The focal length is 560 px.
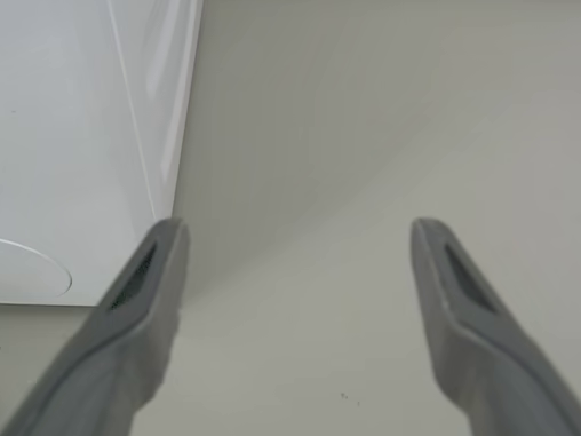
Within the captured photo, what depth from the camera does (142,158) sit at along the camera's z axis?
39.4cm

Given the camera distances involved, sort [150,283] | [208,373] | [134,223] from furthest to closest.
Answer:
[208,373] → [134,223] → [150,283]

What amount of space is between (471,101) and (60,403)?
0.69 meters

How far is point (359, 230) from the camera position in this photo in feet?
1.88

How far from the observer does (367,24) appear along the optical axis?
775 mm

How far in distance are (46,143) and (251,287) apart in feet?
0.87

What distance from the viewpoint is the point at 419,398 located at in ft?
1.56

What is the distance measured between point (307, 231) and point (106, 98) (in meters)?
0.30

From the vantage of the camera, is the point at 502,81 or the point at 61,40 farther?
the point at 502,81

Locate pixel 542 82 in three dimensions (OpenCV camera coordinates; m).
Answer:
(0.325, -0.175, 0.722)

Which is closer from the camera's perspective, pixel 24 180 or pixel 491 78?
pixel 24 180

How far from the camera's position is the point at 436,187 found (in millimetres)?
612

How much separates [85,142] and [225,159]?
32.1 cm

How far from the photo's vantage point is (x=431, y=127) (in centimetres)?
66.5

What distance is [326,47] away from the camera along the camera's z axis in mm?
741

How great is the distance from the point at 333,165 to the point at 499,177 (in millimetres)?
184

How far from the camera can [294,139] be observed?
0.64 metres

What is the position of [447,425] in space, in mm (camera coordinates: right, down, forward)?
(129, 169, 465)

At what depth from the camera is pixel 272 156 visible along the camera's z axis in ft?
2.06

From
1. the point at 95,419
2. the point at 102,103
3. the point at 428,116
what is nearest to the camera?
the point at 95,419

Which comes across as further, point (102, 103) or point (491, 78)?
point (491, 78)

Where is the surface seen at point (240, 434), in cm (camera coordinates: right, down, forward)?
(-4.0, 17.2, 45.2)

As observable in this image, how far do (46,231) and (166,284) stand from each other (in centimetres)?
31.4
